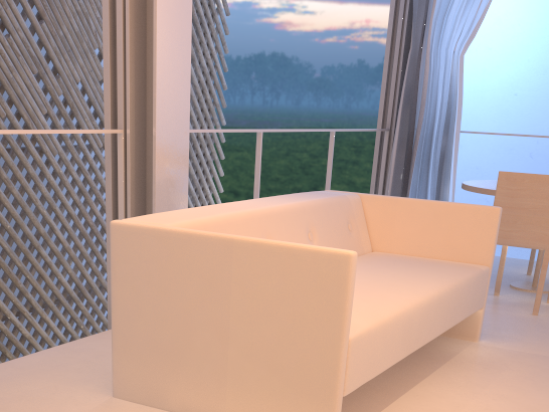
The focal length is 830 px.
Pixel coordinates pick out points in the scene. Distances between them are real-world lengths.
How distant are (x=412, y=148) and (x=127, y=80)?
1904 millimetres

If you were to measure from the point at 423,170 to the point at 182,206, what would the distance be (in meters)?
1.76

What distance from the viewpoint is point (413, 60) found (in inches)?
145

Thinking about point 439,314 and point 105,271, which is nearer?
point 439,314

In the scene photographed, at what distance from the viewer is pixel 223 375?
152cm

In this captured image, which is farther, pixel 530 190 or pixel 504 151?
pixel 504 151

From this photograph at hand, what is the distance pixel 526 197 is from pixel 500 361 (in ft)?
2.32

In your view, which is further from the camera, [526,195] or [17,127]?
[17,127]

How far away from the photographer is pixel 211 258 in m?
1.51

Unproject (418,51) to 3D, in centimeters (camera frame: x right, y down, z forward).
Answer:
(57, -58, 375)

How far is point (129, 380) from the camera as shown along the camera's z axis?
5.33ft

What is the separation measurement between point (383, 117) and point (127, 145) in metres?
1.87

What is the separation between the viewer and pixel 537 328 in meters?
2.48

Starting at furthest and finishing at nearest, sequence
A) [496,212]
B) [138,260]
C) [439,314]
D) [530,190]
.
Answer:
1. [530,190]
2. [496,212]
3. [439,314]
4. [138,260]

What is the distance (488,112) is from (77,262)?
6385 millimetres

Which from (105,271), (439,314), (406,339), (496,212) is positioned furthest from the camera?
(105,271)

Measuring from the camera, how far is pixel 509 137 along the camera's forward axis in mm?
9814

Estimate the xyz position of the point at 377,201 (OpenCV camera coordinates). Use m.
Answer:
(0.28, 0.00, 2.39)

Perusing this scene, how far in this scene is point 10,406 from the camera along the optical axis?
5.11 ft

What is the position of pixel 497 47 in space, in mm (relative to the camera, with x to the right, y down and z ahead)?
(2327, -1538, 9855)

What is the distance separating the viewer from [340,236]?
2226 mm

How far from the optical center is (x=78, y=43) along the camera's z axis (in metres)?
4.58

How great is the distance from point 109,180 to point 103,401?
0.76 m
